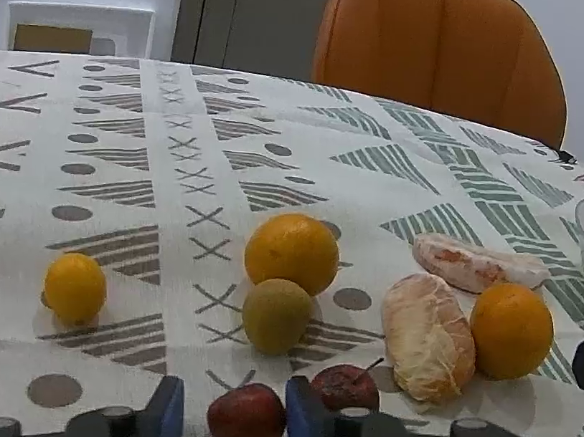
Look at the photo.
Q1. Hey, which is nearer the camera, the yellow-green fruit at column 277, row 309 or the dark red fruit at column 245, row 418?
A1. Between the yellow-green fruit at column 277, row 309 and the dark red fruit at column 245, row 418, the one that comes first in depth is the dark red fruit.

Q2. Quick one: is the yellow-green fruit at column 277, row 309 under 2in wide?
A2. yes

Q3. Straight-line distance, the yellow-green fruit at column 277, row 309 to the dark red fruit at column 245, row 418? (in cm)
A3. distance from the yellow-green fruit at column 277, row 309 to the dark red fruit at column 245, row 418 is roughly 5cm

